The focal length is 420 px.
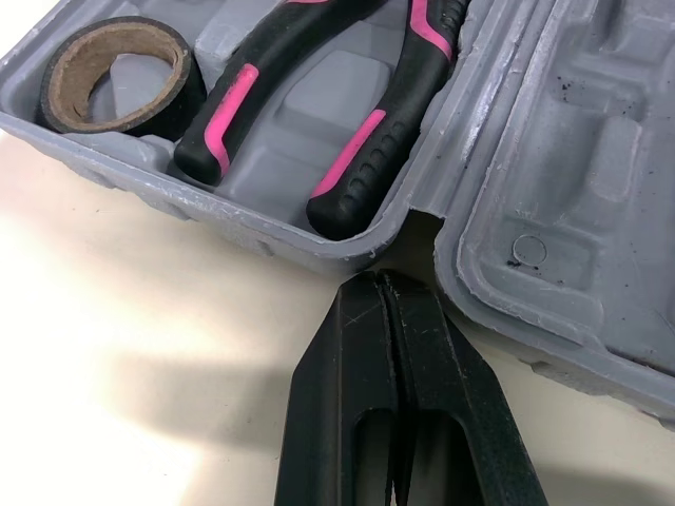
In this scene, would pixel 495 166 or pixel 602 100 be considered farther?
pixel 602 100

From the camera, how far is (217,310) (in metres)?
0.10

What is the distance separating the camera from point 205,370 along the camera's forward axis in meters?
0.10

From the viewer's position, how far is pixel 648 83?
0.10 meters

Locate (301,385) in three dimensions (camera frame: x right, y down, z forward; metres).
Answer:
(-0.006, 0.020, 0.061)

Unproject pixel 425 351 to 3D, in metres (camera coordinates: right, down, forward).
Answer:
(0.013, 0.015, 0.063)

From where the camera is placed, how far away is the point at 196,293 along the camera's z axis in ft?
0.34

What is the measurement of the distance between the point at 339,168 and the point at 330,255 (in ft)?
0.07

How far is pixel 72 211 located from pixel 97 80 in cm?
3.9

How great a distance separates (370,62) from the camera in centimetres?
11.2

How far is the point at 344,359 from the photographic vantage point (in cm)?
6.1

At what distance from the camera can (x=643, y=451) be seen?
3.22 inches

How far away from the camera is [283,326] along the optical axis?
97 mm

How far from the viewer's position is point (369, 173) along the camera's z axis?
89mm

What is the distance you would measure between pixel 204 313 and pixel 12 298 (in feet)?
0.17

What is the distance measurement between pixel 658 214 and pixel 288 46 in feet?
0.32

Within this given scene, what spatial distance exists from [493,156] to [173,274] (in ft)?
0.26

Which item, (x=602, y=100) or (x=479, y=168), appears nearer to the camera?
(x=479, y=168)

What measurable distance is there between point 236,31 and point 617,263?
110 millimetres

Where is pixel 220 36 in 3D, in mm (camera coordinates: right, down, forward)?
(-32, -58, 111)

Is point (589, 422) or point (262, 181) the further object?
point (262, 181)
